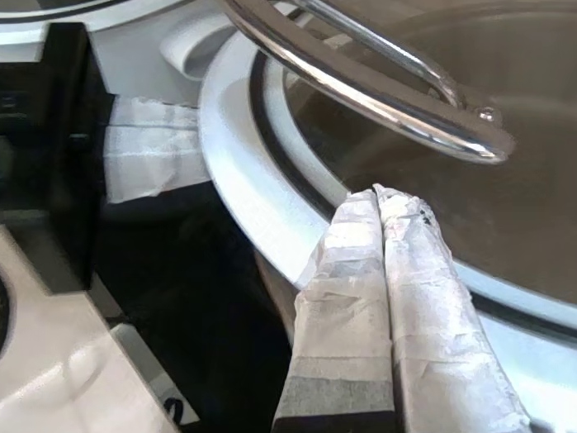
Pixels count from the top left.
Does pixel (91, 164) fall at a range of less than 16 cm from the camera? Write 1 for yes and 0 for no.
0
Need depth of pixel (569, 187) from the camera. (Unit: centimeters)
Approx. 32.5 cm.
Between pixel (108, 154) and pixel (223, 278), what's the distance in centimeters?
Approx. 19.4 cm.
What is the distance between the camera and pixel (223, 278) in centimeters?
Approx. 38.6 cm.
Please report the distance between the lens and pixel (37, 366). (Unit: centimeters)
Approx. 35.5 cm.
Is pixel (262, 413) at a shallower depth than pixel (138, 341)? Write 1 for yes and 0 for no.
1
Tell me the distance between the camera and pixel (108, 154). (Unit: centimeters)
Approx. 20.5 cm.
